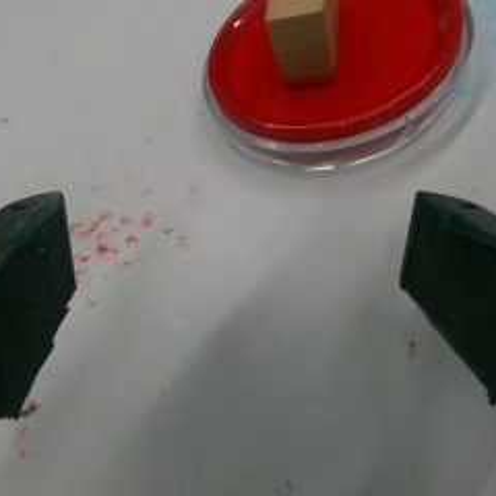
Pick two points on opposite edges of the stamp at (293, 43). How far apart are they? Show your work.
Physical size ≈ 1.7 cm
Edges: (271, 43), (335, 43)
Apparent size = 335 - 271 = 64 px
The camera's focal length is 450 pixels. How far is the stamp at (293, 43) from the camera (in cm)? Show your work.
Depth = focal length · physical size / apparent size = 450 · 1.7 / 64 = 12.0 cm
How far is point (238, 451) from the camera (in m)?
0.105
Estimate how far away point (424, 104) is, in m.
0.118
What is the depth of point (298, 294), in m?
0.118
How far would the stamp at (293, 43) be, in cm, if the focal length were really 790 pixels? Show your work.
Depth = focal length · physical size / apparent size = 790 · 1.7 / 64 = 21.0 cm
